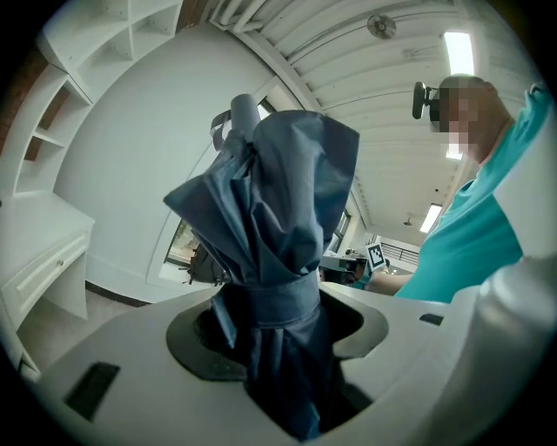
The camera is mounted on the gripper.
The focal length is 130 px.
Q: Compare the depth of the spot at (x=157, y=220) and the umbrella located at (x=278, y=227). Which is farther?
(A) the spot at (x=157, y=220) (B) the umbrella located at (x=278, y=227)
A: (A)
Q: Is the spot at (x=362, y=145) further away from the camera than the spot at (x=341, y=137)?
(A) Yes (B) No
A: (A)
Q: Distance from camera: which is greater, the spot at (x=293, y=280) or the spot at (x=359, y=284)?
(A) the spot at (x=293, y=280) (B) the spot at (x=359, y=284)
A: (B)
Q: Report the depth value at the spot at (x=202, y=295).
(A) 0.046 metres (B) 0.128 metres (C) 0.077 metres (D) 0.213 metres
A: (C)
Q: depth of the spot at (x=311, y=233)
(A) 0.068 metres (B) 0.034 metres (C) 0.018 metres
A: (A)
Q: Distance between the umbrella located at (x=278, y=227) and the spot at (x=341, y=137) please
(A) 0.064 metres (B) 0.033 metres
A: (A)
